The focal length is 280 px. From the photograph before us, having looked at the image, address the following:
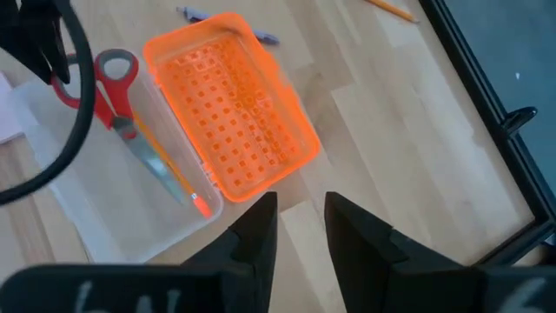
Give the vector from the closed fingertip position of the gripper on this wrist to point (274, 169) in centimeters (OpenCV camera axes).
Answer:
(-1.5, 0.0, 25.5)

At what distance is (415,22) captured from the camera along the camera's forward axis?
0.47m

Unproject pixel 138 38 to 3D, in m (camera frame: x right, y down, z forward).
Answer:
(-0.179, -0.150, 0.358)

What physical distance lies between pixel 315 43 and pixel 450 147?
10.49 inches

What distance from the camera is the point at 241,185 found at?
349 mm

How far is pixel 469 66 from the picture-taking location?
1.535ft

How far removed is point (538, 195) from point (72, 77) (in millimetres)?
680

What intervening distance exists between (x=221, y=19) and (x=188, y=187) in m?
0.22

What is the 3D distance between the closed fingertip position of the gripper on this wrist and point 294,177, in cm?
26.1

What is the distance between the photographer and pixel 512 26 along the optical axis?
133.9 cm

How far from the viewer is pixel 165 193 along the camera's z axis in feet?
1.07

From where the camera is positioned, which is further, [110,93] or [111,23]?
[111,23]

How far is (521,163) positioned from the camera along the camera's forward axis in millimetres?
448

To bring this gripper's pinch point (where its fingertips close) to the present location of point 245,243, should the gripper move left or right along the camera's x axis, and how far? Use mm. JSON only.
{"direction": "left", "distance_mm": 18}

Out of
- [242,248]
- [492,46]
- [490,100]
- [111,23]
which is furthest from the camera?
[492,46]

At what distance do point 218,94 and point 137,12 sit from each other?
15.2 cm

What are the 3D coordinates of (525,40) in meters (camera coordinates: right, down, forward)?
(1.198, -0.558, 1.345)

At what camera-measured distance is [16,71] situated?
31.6 cm

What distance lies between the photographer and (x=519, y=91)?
1269 millimetres

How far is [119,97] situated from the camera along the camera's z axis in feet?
0.89

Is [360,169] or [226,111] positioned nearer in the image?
[226,111]

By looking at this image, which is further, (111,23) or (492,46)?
(492,46)

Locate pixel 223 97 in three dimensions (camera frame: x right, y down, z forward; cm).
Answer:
(-7.0, -7.5, 36.6)

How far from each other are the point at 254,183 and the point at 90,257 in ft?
0.64

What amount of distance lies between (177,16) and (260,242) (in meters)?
0.40

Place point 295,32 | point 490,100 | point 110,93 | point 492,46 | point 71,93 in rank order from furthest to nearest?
point 492,46
point 490,100
point 295,32
point 71,93
point 110,93

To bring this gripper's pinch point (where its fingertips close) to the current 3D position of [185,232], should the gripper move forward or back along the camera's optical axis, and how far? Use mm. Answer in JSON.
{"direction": "forward", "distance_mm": 214}
